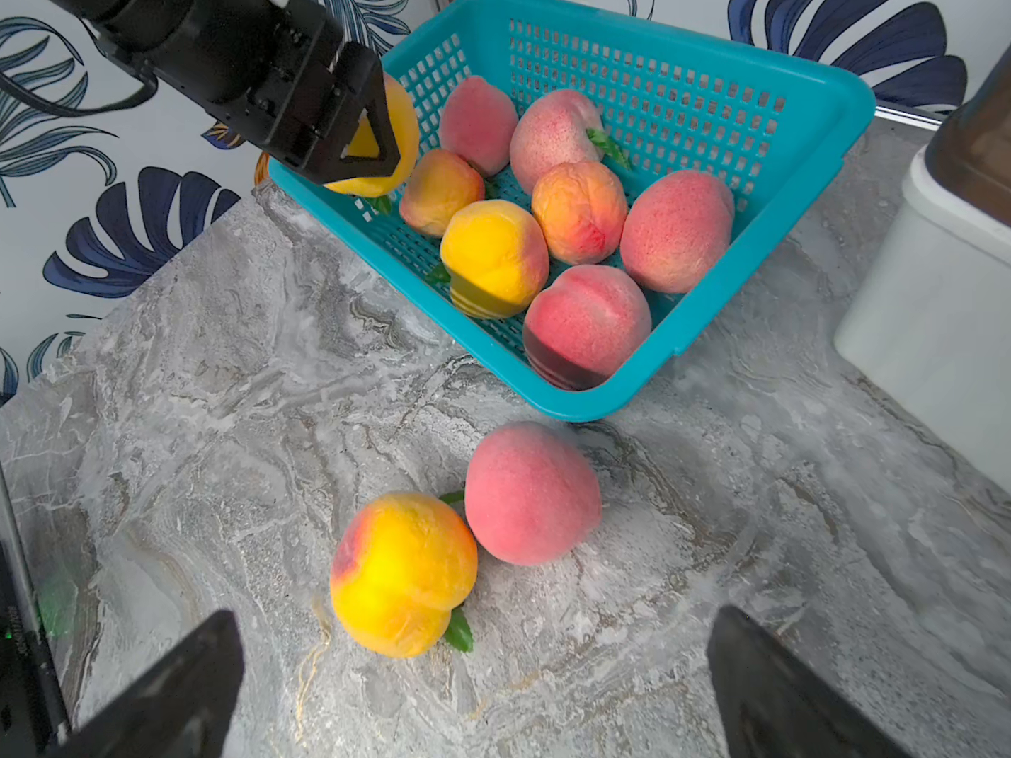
[request] Hey, how wide's the pink peach at (532, 488)? [metres] Roughly is fine.
[reply] 0.07
[request] From where this photo was taken, how far away is the green leaf at (597, 137)? [metres] Roughly is fine.
[reply] 0.38
[request] Which one is closer to the lens, the teal basket or the pink peach at (532, 488), in this image?
[reply] pink peach
